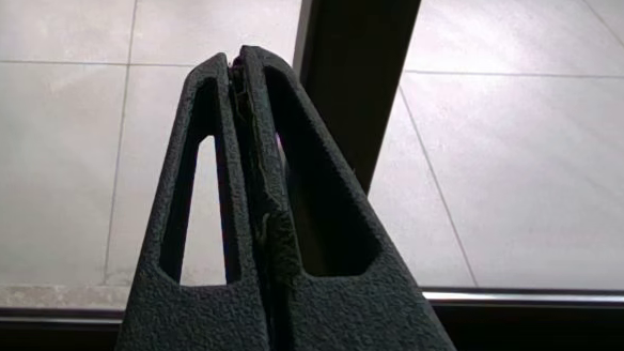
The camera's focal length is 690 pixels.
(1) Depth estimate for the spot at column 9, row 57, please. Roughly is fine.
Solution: 52 inches
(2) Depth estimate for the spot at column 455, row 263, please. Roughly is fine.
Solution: 47 inches
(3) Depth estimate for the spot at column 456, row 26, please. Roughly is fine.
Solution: 64 inches
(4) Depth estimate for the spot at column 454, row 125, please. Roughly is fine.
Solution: 56 inches
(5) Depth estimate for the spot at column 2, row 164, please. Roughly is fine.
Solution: 45 inches
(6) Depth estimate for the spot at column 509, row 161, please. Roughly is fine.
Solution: 54 inches
